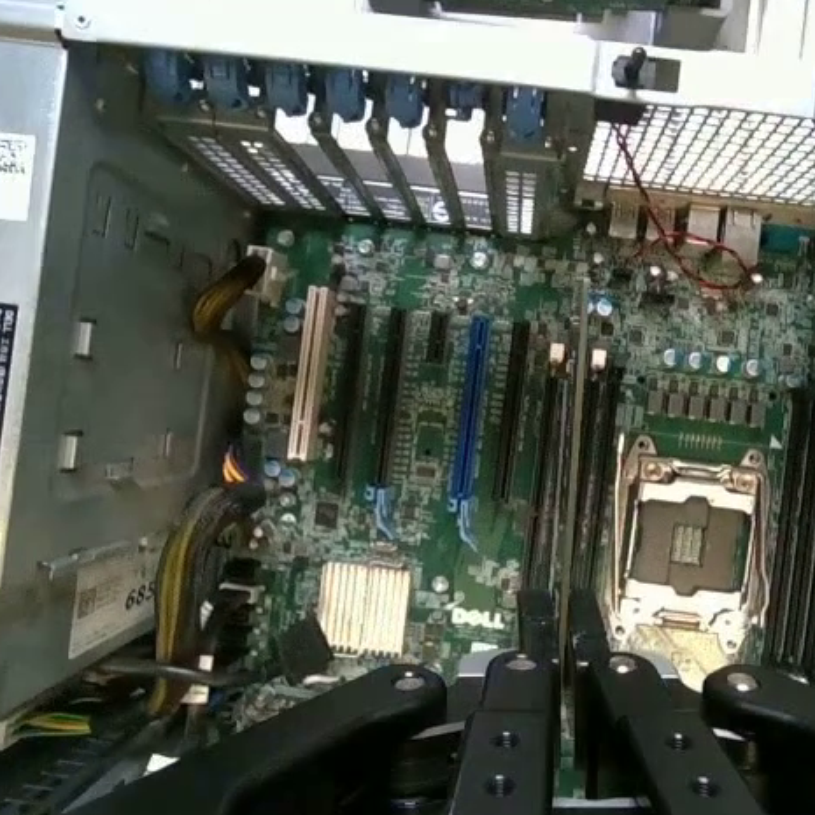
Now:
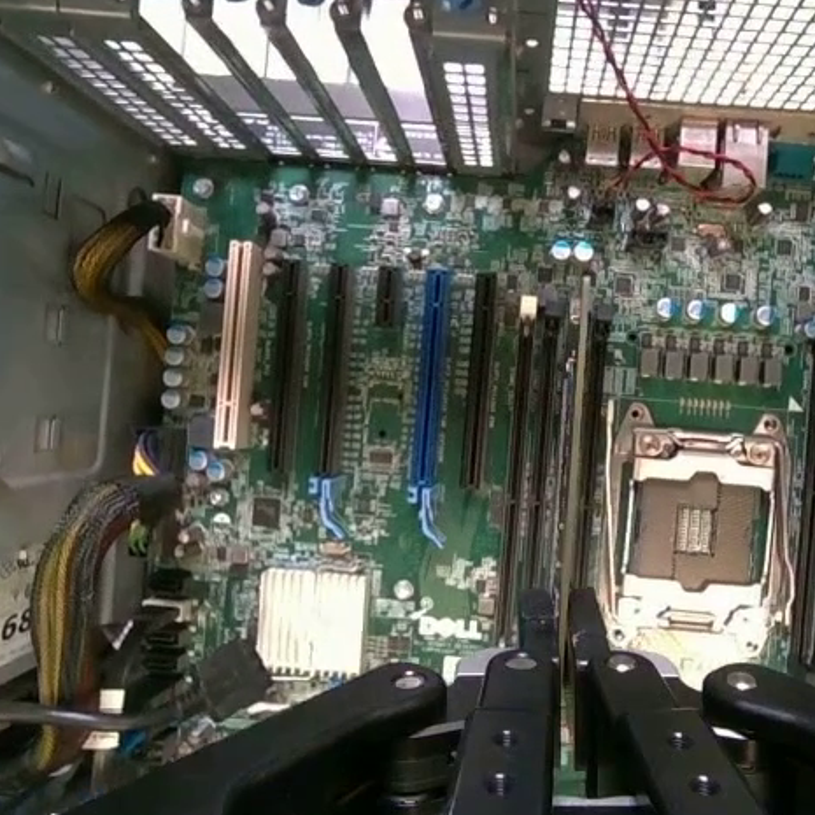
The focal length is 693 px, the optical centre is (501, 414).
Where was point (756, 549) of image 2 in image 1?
[738, 562]
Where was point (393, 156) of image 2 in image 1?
[447, 219]
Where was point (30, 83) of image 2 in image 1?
[174, 166]
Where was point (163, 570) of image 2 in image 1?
[238, 559]
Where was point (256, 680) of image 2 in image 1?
[321, 654]
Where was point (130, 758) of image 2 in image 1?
[208, 715]
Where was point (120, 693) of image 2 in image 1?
[210, 658]
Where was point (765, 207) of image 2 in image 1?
[756, 277]
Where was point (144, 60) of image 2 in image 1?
[267, 154]
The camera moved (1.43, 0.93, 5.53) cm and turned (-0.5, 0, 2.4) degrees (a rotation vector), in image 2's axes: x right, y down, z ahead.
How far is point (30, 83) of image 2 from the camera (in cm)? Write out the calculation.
In image 1: (174, 166)
Lens distortion: small
Corrected for the turn = (174, 166) rotated by (0.5, 0, -2.4) degrees = (163, 173)
Shift in x = 163 − 30 = 133 px
Pixels from centre = 163 − 501 = -338 px
Depth = (focal length × move right − pixels from centre × move ahead) / shift = (693 × 1.43 − (-338) × 5.53) / 133 = (990.99 − (-1869.14)) / 133 = 2860.13 / 133 = 21.5 cm
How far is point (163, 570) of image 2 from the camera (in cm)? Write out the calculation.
In image 1: (238, 559)
Lens distortion: small
Corrected for the turn = (238, 559) rotated by (0.5, 0, -2.4) degrees = (245, 564)
Shift in x = 245 − 163 = 82 px
Pixels from centre = 245 − 501 = -256 px
Depth = (focal length × move right − pixels from centre × move ahead) / shift = (693 × 1.43 − (-256) × 5.53) / 82 = (990.99 − (-1415.68)) / 82 = 2406.67 / 82 = 29.3 cm
